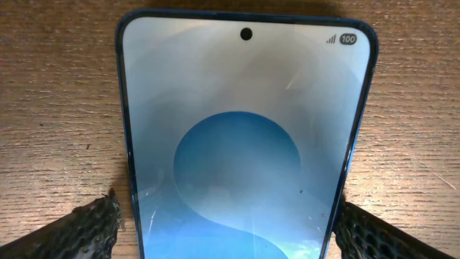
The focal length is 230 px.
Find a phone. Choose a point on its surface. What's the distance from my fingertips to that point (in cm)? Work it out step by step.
Where the fingertips would meet: pixel (227, 212), depth: about 9.5 cm
Phone: pixel (245, 83), depth: about 7.1 cm
Forward = object depth - fingertip depth = 7.1 - 9.5 = -2.4 cm
Right of the fingertips: about 0.6 cm
Down from the fingertips: about -4.8 cm
Distance = sqrt(forward^2 + right^2 + down^2) = sqrt((-2.4)^2 + 0.6^2 + (-4.8)^2) = 5.4 cm
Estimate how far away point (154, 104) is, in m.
0.074
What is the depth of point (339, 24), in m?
0.065
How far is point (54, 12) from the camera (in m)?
0.073
